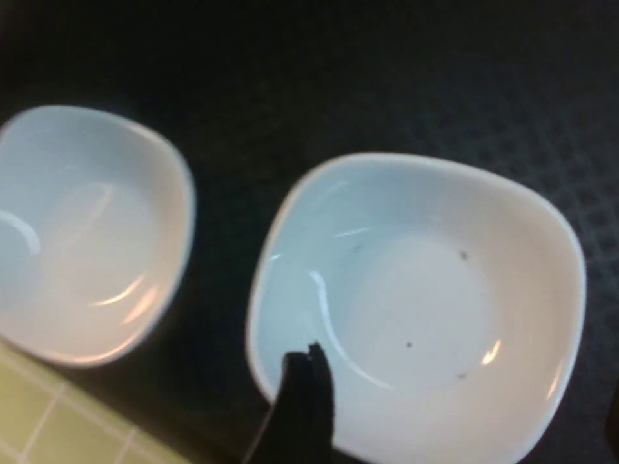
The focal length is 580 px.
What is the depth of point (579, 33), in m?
0.248
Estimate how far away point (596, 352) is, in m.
0.234
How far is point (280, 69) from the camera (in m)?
0.286
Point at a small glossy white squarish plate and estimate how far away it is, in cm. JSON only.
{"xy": [422, 263], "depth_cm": 25.6}
